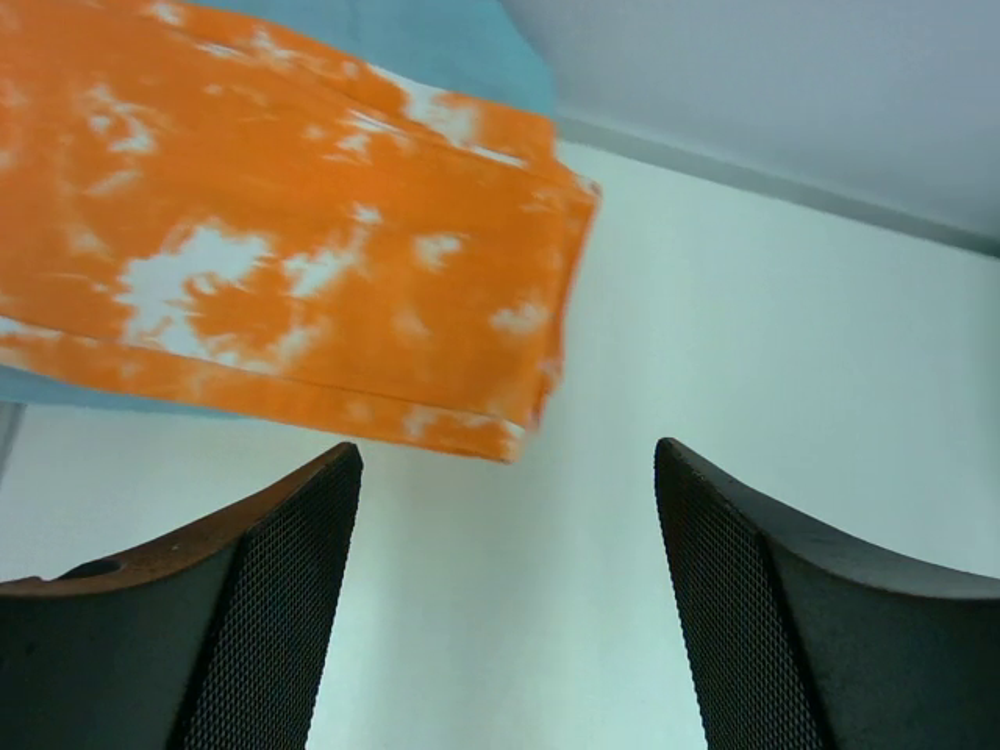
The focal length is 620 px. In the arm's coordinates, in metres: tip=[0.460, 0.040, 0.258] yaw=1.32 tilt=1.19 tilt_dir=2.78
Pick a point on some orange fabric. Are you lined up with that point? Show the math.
Orange fabric: pixel (261, 225)
Where the gripper would land, going straight down: (406, 522)
Gap right in the picture ≈ -0.091 m
Gap up in the picture ≈ 0.150 m
Picture right, in the arm's axes = (cos(yaw), sin(yaw)) = (cos(1.32), sin(1.32)) = (0.248, 0.969)
Picture up, in the arm's axes = (-sin(yaw), cos(yaw)) = (-0.969, 0.248)
Move = gap right × picture right + gap up × picture up = -0.091 × (0.248, 0.969) + 0.150 × (-0.969, 0.248) = (-0.168, -0.051) m
Goal = tip + move = (0.460, 0.040) + (-0.168, -0.051) = (0.292, -0.011) m
Distance to move = √((-0.168)² + (-0.051)²) = 0.176 m
Lined up (within 0.02 m)? 0.176 ≥ 0.02, so no
